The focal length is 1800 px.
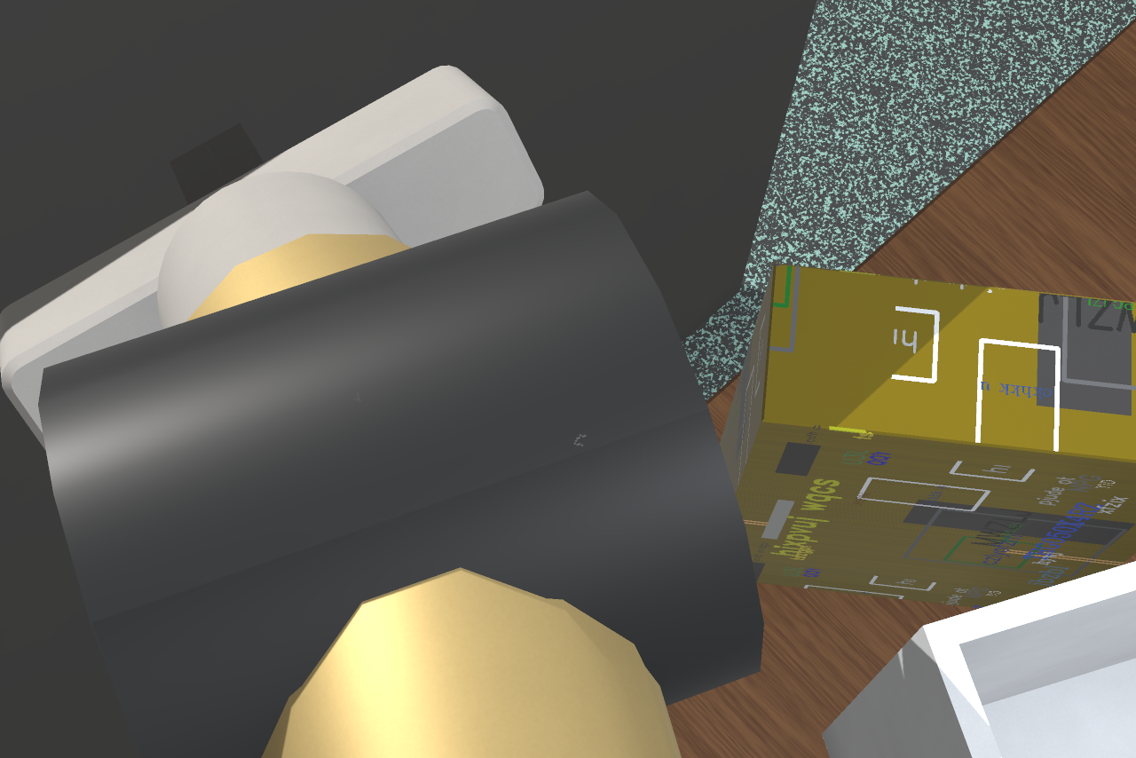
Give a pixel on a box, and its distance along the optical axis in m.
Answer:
(934,437), 0.594 m

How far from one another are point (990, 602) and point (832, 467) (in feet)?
0.619

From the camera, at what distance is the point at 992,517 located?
0.666 meters

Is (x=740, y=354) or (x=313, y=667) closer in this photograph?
(x=313, y=667)

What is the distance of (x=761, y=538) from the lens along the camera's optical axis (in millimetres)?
729

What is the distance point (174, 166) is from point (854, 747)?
351 millimetres

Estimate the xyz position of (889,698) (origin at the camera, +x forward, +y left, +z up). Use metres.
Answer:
(0.638, -0.114, -0.113)

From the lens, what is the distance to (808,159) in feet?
5.869

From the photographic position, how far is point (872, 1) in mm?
1852

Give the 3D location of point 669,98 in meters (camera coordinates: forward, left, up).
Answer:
(1.177, -0.067, 0.184)

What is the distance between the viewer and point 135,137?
73.6 centimetres

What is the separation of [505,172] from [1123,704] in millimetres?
431

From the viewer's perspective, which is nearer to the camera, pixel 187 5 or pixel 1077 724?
pixel 187 5

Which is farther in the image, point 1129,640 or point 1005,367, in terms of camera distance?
point 1129,640

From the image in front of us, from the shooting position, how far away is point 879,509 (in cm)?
67.4

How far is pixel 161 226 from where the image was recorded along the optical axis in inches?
20.16

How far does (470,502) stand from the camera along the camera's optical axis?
31.2 cm

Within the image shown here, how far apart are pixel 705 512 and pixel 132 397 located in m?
0.105
